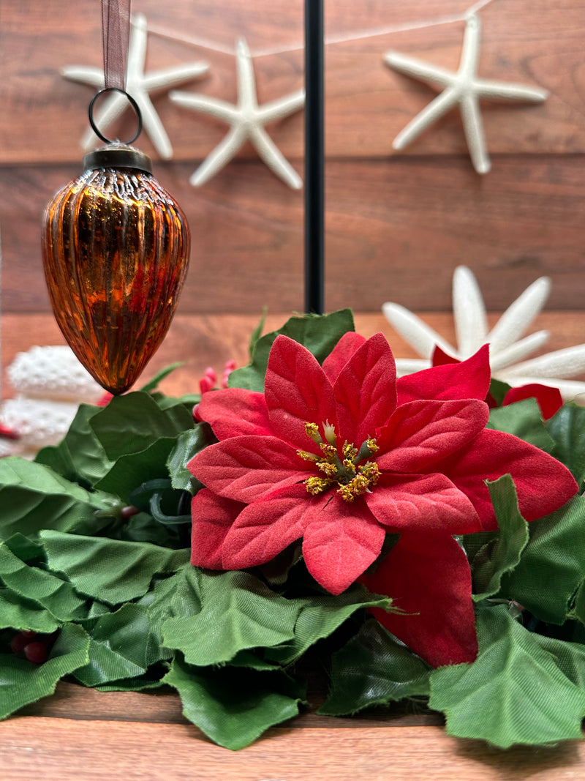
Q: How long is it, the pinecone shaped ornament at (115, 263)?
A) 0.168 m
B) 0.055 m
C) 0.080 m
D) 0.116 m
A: C)
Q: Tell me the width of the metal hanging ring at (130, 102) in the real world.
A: 0.017 m
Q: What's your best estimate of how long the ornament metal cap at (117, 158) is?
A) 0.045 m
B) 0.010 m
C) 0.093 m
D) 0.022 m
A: D)
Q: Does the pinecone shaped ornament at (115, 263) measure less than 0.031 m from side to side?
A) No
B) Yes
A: A)
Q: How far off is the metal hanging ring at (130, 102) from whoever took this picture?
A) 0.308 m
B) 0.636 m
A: A)
